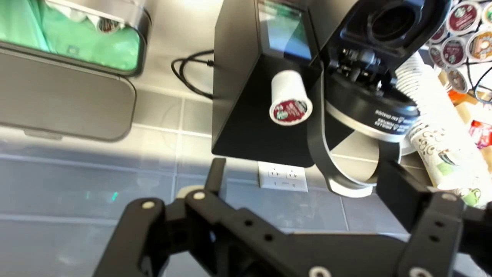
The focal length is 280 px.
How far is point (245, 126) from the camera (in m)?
0.409
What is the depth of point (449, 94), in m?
0.679
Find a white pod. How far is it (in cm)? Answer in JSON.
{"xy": [290, 96], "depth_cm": 29.2}
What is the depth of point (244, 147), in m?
0.453
